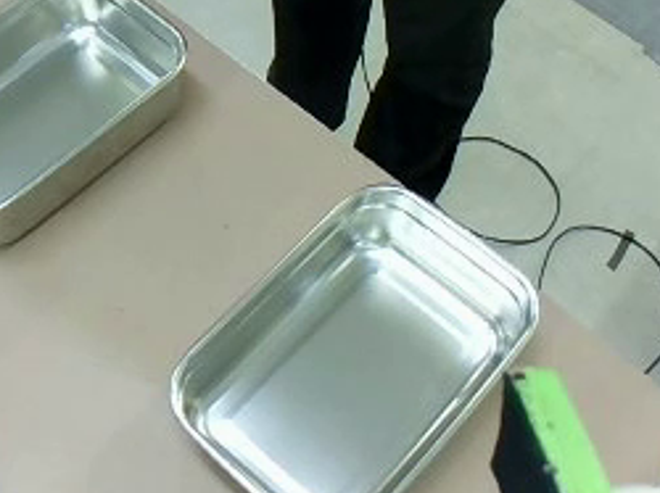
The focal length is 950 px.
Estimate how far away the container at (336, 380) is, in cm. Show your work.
Physical size ≈ 12.9 cm
Edge pixels: (270, 277), (444, 439)
Size in pixels = √((444 − 270)² + (439 − 277)²) = 238 px
Depth = focal length × physical size ÷ size in pixels = 950 × 12.9 ÷ 238 = 51.5 cm
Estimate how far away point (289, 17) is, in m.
1.34
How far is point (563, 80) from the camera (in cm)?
174.9
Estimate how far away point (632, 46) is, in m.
1.79
